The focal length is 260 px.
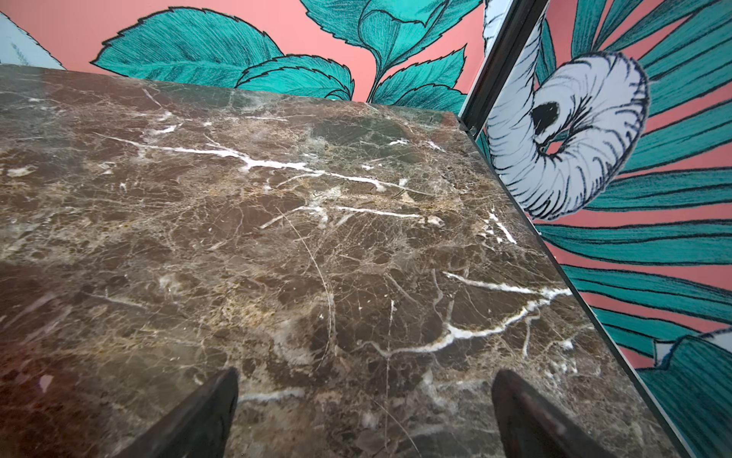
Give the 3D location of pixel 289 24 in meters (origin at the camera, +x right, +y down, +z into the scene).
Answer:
(-0.087, -0.228, 0.299)

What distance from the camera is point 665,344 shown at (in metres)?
0.222

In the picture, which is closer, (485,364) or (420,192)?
(485,364)

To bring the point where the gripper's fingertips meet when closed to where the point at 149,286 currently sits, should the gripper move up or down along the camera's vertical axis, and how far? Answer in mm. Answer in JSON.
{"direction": "up", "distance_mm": 19}

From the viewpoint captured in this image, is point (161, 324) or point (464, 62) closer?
point (161, 324)

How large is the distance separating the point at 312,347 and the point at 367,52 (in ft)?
1.104

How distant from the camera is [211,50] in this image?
1.005 ft

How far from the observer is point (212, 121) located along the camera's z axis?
286 mm

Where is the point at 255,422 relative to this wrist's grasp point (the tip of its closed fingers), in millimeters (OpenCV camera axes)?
(-55, 41, 39)

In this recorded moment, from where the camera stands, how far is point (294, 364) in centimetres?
15.3

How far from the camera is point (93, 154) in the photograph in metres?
0.228

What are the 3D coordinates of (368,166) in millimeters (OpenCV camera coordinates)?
(6, -69, 283)

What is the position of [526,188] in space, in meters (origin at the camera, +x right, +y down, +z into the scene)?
(0.227, -0.059, 0.357)

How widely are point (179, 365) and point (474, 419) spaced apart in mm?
172

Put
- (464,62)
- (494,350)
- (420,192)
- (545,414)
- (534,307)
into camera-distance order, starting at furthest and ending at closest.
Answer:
1. (464,62)
2. (420,192)
3. (534,307)
4. (494,350)
5. (545,414)

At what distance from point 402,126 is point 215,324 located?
0.306 m

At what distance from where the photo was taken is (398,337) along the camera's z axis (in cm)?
17.3

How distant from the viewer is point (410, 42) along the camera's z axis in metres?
0.335

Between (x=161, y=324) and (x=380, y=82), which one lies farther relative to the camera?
(x=380, y=82)

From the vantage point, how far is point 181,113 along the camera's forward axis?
28.5cm

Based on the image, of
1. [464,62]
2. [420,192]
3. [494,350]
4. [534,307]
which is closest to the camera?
[494,350]

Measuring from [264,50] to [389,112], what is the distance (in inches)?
6.82

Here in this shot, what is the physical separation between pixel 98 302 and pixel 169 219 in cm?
6.7

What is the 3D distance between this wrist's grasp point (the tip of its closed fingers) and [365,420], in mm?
67

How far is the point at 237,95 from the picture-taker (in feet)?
1.079

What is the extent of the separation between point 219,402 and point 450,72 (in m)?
0.429

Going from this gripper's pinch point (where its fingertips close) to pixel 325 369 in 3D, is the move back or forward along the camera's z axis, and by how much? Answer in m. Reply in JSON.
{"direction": "forward", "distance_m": 0.060}
